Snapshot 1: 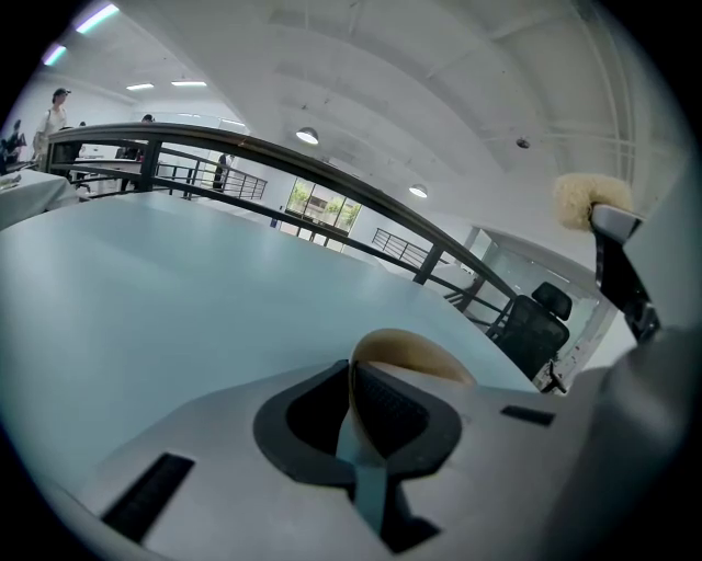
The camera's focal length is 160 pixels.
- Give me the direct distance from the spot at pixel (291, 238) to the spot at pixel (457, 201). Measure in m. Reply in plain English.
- Going straight from the spot at pixel (291, 238) to the spot at pixel (457, 201) covers 5.69 meters.
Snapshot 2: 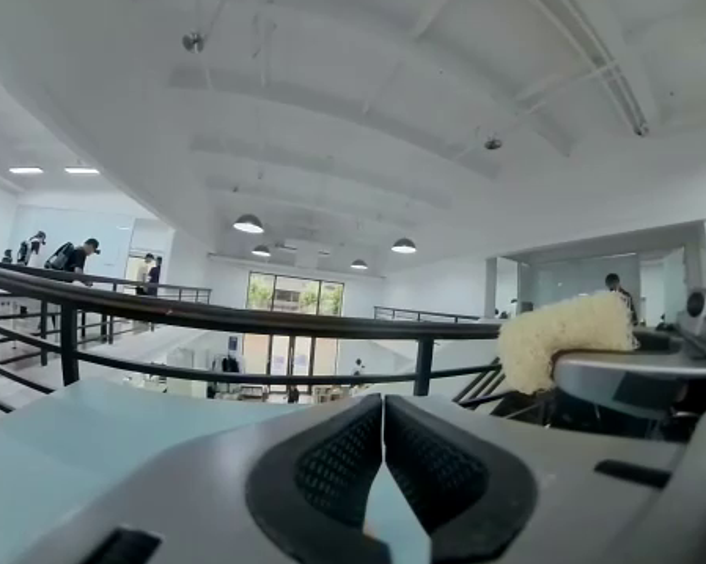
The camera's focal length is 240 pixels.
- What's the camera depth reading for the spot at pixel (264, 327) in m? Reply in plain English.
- The range from the camera to the spot at pixel (264, 327) is 0.80 meters.
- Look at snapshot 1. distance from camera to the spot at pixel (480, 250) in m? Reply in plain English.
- From the lens, the spot at pixel (480, 250) is about 4.58 meters away.
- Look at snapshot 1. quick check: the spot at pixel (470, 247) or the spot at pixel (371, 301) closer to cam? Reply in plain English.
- Looking at the spot at pixel (470, 247) and the spot at pixel (371, 301), what sits nearer the lens is the spot at pixel (371, 301).
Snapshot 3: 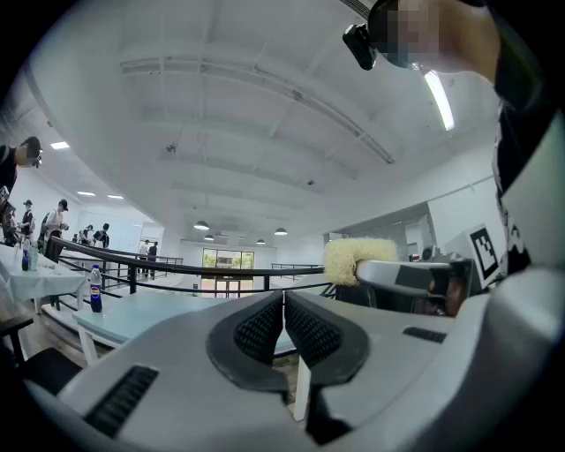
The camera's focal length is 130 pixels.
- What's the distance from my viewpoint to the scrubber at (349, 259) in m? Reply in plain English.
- The range from the camera to the scrubber at (349, 259) is 0.14 meters.
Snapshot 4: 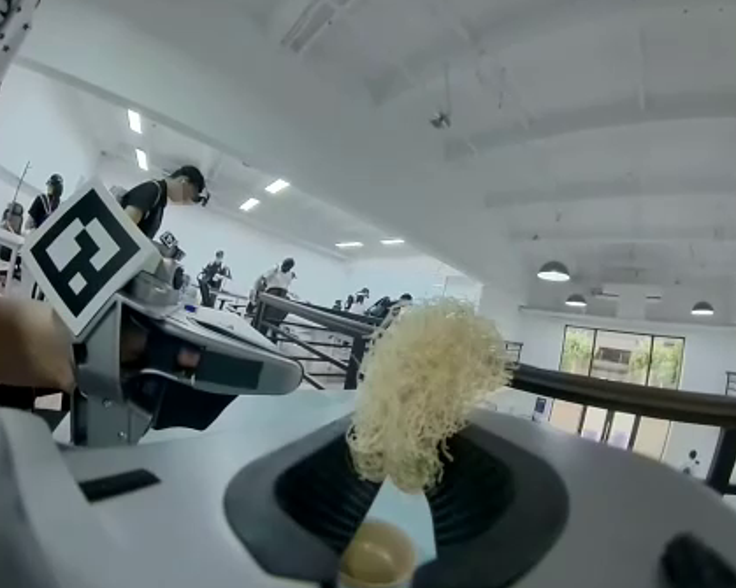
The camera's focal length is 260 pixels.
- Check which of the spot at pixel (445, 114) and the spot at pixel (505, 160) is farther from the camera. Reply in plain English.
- Of the two, the spot at pixel (445, 114) and the spot at pixel (505, 160), the farther is the spot at pixel (505, 160).
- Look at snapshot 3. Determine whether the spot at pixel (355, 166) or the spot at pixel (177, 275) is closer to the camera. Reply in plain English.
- Weighing the spot at pixel (355, 166) against the spot at pixel (177, 275) for camera distance, the nearer is the spot at pixel (355, 166).
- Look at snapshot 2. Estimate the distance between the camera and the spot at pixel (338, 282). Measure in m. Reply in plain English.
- Judging by eye, the spot at pixel (338, 282) is 7.31 meters from the camera.
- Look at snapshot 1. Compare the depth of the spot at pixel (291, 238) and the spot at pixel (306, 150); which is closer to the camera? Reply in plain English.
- Between the spot at pixel (291, 238) and the spot at pixel (306, 150), the lens is nearest to the spot at pixel (291, 238).
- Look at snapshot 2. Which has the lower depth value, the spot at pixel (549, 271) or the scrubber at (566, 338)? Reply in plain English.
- Checking the spot at pixel (549, 271) against the scrubber at (566, 338), the one with less depth is the scrubber at (566, 338).
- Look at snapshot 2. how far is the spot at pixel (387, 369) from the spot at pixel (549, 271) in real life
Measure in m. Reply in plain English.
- The spot at pixel (387, 369) lies at a distance from the spot at pixel (549, 271) of about 5.60 meters.
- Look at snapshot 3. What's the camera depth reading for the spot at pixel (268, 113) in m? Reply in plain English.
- The spot at pixel (268, 113) is at a depth of 2.18 meters.
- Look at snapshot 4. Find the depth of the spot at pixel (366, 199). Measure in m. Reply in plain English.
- Judging by eye, the spot at pixel (366, 199) is 3.37 meters from the camera.
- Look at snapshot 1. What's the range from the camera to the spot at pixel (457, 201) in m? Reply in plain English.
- The camera is separated from the spot at pixel (457, 201) by 4.32 meters.
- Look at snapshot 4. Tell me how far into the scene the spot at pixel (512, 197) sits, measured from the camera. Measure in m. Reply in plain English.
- From the lens, the spot at pixel (512, 197) is about 4.26 meters away.
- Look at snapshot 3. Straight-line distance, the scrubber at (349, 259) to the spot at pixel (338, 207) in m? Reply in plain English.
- The distance of the scrubber at (349, 259) from the spot at pixel (338, 207) is about 5.11 meters.
